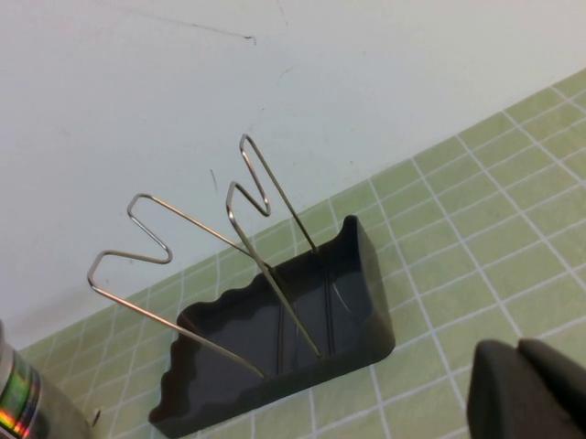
1. In terms of distance from the camera, does the spot at (190,213) exceed the spot at (573,380)? Reply YES or NO.
YES.
2. From this vantage point, how far off is the spot at (282,91)?
Relative to the camera, the spot at (282,91) sits at a depth of 21.9 in.
3. depth of the spot at (292,294)
From where the picture was taken, the spot at (292,294) is about 21.1 in away.
4. Depth reading at the spot at (114,125)?
The picture puts the spot at (114,125) at a depth of 22.1 in.
